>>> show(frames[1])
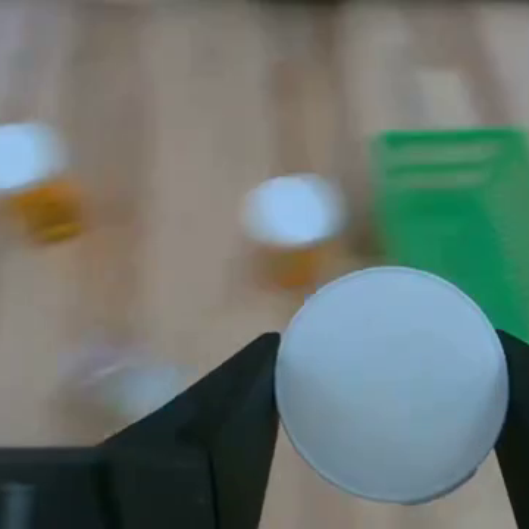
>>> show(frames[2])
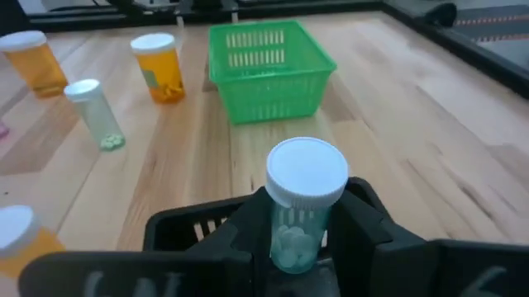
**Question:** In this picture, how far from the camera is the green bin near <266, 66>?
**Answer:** ~36.3 cm

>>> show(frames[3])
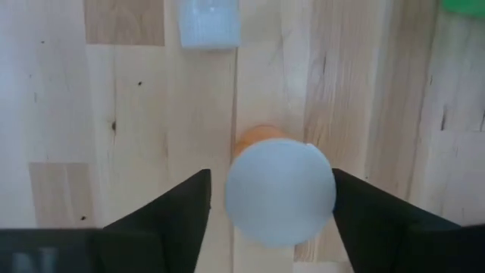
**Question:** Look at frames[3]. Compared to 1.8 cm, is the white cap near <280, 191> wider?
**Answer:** yep

